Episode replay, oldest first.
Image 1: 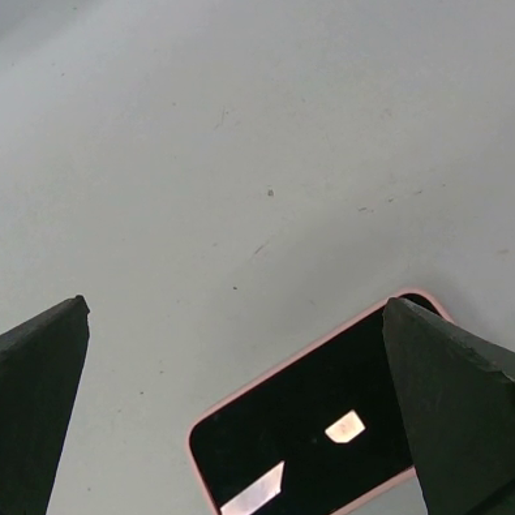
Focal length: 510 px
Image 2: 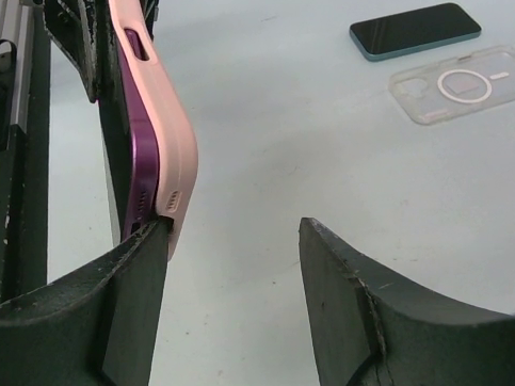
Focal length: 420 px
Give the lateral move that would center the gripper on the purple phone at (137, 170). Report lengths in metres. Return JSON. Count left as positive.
{"left_m": 0.027}
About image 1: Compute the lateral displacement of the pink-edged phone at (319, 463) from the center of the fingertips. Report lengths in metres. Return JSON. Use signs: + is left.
{"left_m": -0.040}
